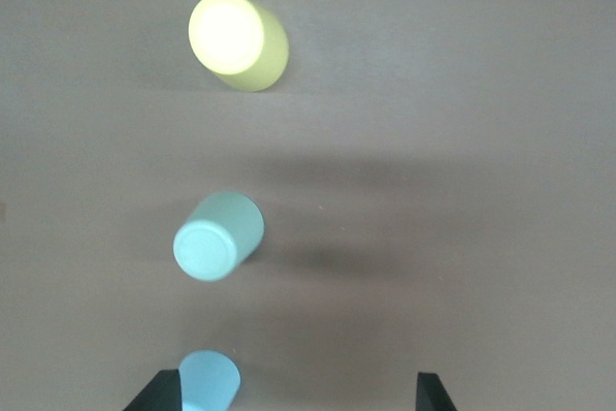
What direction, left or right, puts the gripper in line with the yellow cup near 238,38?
Left
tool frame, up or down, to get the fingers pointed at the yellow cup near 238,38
Up
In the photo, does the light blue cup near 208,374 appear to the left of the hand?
Yes
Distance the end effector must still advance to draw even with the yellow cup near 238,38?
Approximately 0.157 meters
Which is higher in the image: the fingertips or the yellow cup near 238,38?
The yellow cup near 238,38
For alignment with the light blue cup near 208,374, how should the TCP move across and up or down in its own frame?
Left: 0.122 meters, down: 0.127 meters
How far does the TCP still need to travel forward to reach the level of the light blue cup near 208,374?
Approximately 0.269 meters
